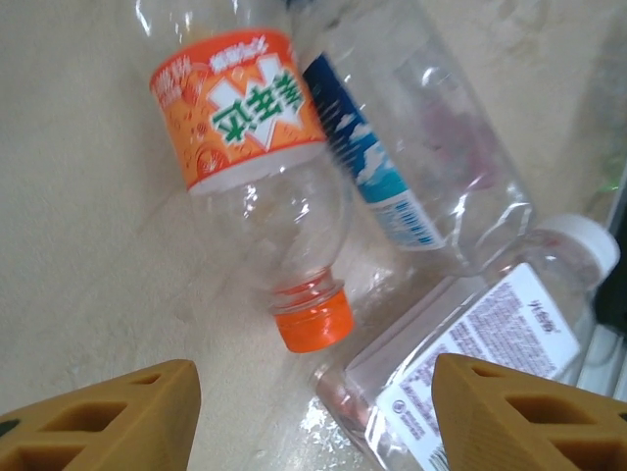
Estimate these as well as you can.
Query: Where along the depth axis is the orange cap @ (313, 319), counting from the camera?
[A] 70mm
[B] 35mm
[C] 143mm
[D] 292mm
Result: C
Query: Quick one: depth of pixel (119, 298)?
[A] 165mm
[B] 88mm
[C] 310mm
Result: A
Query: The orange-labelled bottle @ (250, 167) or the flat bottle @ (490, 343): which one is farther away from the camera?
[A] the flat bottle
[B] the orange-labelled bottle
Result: A
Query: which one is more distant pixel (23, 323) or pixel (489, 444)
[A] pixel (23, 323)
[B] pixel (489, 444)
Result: A
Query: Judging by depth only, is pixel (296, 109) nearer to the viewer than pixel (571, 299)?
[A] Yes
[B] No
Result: A
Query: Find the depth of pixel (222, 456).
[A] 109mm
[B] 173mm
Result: B
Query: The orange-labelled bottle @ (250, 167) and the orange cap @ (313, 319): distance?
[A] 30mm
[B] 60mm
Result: B
